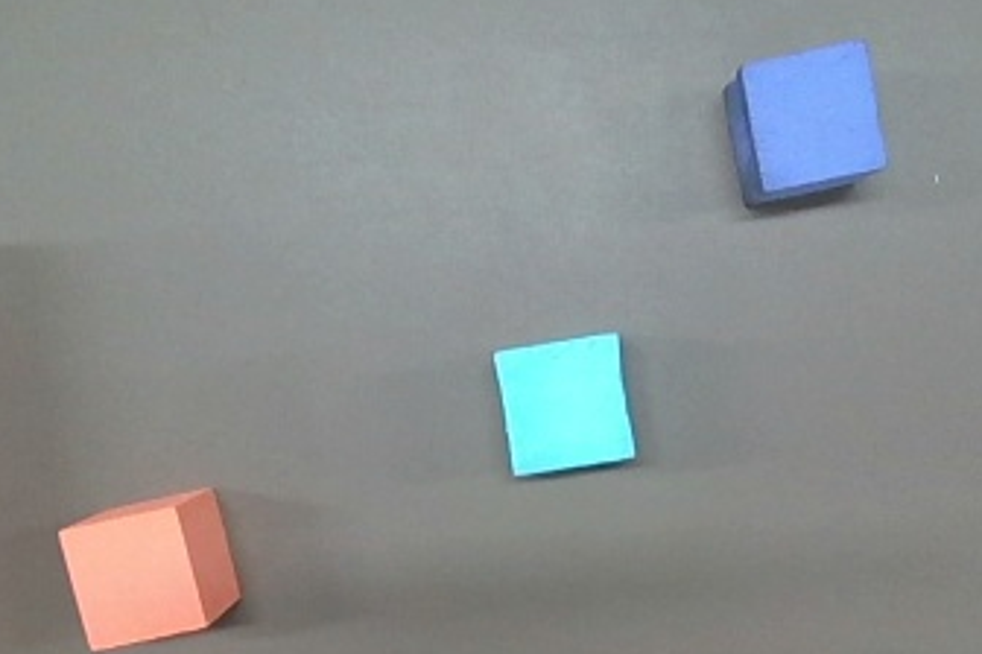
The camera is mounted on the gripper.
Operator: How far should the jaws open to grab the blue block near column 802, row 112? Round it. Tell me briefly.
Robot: 0.07 m, roughly.
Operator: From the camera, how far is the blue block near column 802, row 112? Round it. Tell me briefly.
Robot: Depth: 0.52 m.
